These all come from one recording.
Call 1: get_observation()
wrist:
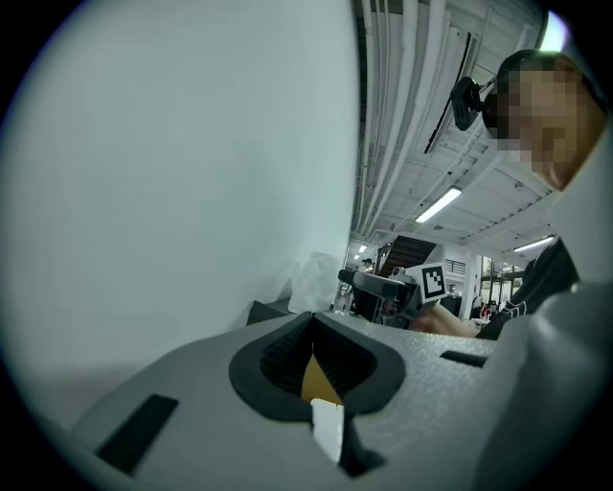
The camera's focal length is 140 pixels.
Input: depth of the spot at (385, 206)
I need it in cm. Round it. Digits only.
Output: 284
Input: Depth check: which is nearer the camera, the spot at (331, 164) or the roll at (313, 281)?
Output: roll at (313, 281)
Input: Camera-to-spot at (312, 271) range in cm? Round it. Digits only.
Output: 24
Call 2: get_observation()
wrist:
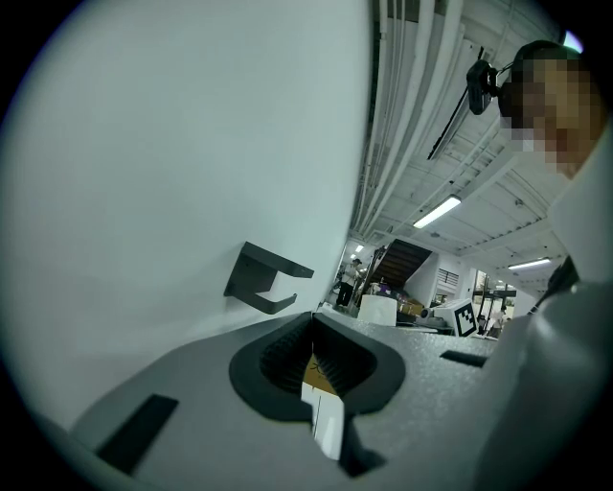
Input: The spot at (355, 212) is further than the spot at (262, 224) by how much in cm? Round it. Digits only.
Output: 291
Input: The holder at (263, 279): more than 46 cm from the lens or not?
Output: no
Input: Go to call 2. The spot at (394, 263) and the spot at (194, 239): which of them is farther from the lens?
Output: spot at (394, 263)
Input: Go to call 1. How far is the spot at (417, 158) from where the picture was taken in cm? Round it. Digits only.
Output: 148
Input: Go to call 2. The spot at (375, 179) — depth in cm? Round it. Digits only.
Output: 186
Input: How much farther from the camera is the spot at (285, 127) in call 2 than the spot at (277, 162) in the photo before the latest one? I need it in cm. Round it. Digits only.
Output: 5
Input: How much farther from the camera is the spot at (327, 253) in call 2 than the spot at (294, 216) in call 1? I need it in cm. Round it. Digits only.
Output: 94
